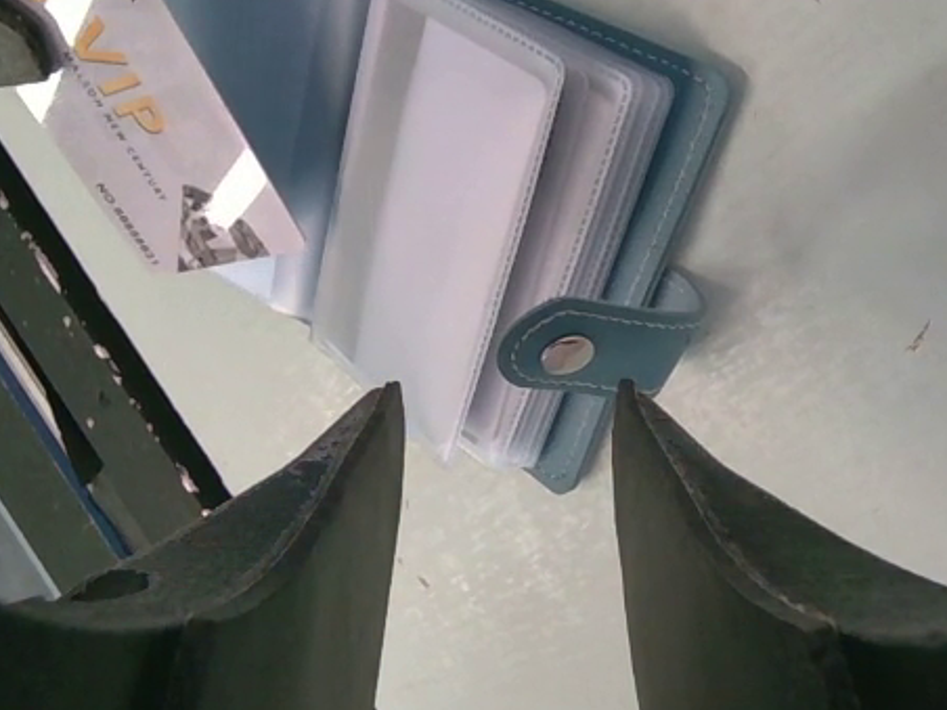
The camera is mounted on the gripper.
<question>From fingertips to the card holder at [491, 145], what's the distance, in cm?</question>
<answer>5.3</answer>
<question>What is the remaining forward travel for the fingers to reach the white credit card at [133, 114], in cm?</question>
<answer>7.8</answer>
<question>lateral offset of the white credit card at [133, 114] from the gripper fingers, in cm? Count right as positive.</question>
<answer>-8.3</answer>
